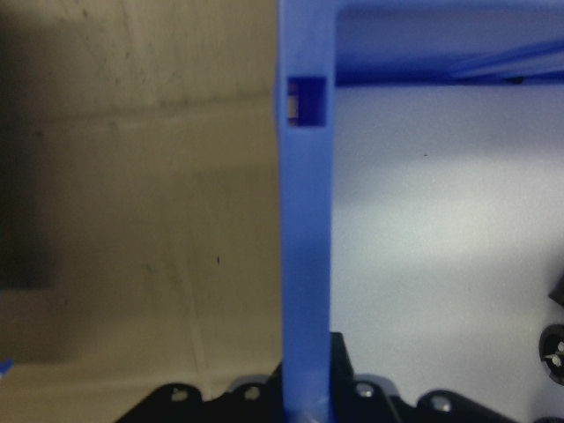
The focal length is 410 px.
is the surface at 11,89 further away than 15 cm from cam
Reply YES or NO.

YES

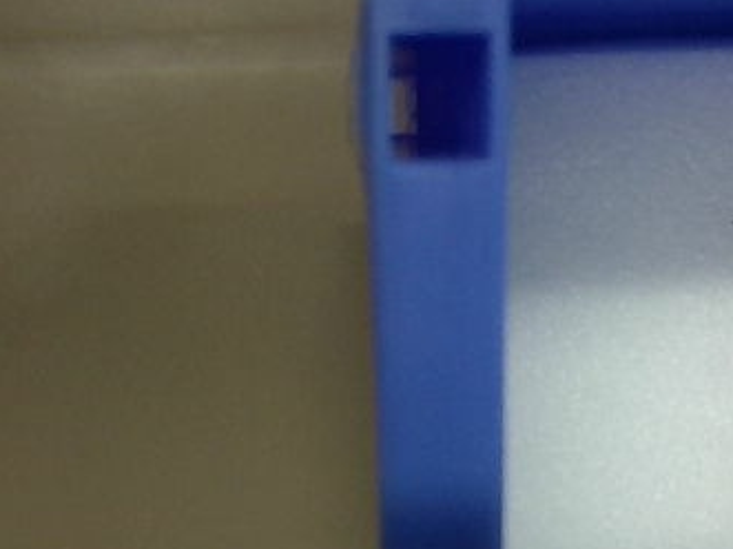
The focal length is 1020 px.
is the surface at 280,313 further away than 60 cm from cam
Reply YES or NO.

NO

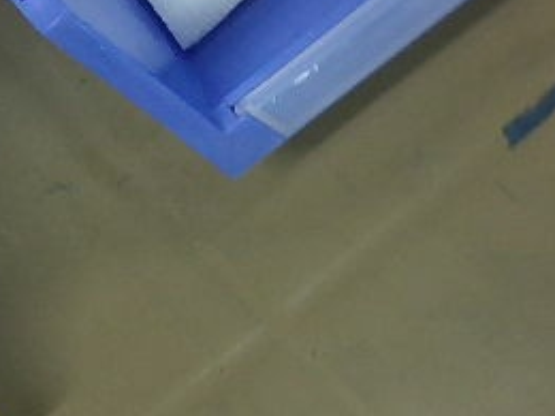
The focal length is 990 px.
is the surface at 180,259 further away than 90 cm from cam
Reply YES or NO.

NO

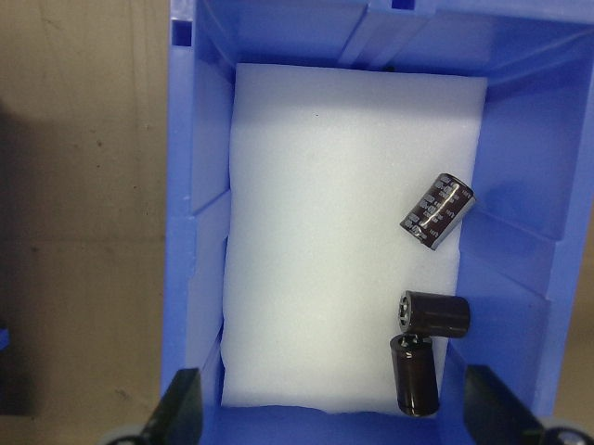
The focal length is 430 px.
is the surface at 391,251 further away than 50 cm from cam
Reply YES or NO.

NO

